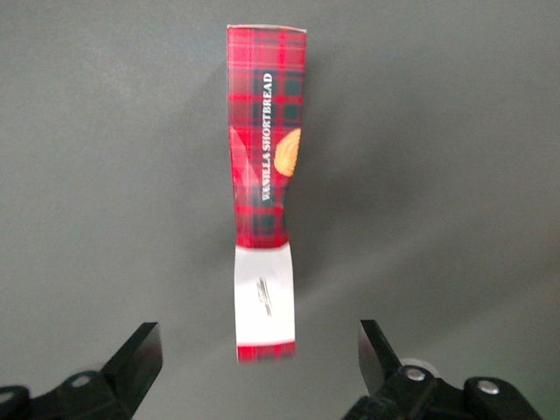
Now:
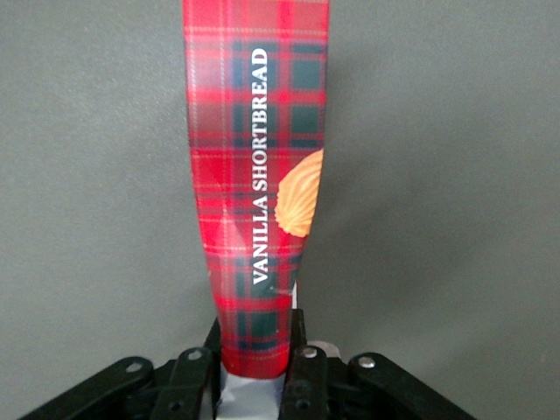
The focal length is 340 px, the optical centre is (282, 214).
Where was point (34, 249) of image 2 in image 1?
[96, 197]
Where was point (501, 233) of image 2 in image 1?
[426, 175]
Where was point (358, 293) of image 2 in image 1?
[326, 221]
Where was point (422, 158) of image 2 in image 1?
[369, 123]
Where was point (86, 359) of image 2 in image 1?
[135, 274]
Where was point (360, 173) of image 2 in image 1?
[325, 135]
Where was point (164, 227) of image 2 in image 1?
[188, 178]
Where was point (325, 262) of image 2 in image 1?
[302, 199]
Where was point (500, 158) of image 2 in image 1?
[425, 122]
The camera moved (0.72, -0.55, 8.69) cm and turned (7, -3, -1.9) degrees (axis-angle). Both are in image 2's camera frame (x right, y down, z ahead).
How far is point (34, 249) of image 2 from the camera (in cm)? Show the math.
In image 1: (96, 197)
Lens distortion: small
Without the rotation = (96, 197) rotated by (-7, 3, 1.9) degrees = (118, 233)
Parallax in x = 118 - 34 = 84 px
Pixels from centre = 118 - 282 = -164 px
Depth = (focal length * move right - pixels from centre * move ahead) / parallax = (340 * 0.72 - (-164) * 8.69) / 84 = (244.8 - (-1425.16)) / 84 = 1669.96 / 84 = 19.9 cm
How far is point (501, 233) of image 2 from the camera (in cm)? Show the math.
In image 1: (426, 175)
Lens distortion: small
Without the rotation = (426, 175) rotated by (-7, 3, 1.9) degrees = (447, 221)
Parallax in x = 447 - 501 = -54 px
Pixels from centre = 447 - 282 = 165 px
Depth = (focal length * move right - pixels from centre * move ahead) / parallax = (340 * 0.72 - 165 * 8.69) / (-54) = (244.8 - 1433.85) / (-54) = -1189.05 / (-54) = 22.0 cm
